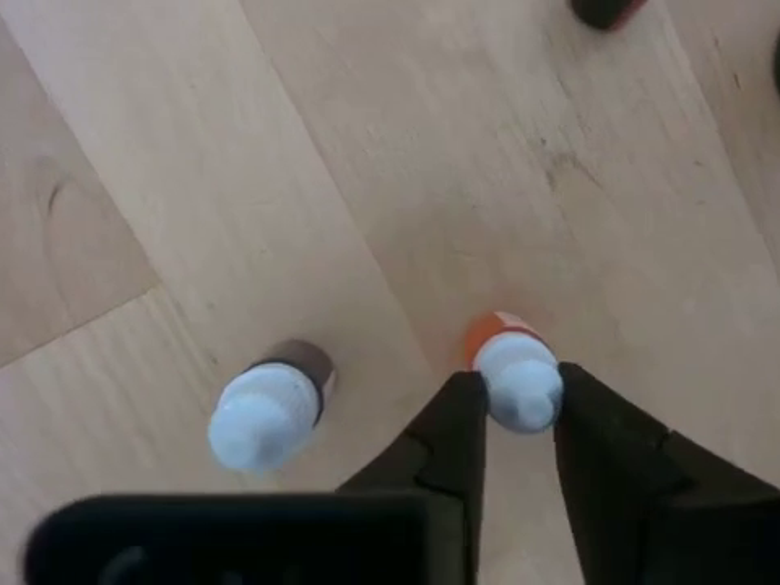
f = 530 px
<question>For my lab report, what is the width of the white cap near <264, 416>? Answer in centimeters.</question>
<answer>1.6</answer>
